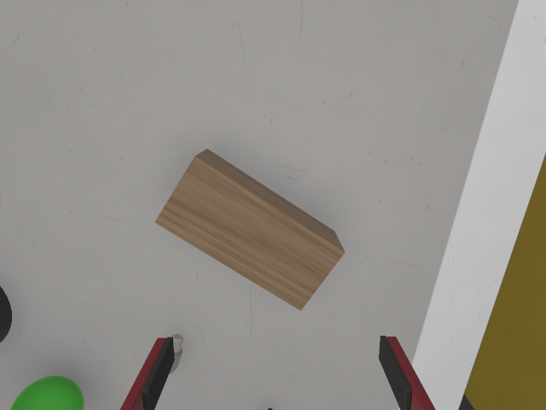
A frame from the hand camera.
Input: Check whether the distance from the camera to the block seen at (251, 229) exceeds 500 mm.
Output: no
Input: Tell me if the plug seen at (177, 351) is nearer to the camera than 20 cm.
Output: no
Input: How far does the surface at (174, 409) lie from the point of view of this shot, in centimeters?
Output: I'd estimate 35.9 cm.
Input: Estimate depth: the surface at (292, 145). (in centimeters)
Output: Approximately 29.7 cm.
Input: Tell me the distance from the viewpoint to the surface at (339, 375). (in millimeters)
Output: Roughly 349 mm.
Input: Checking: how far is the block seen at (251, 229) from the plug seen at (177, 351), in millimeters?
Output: Best guess: 147 mm.
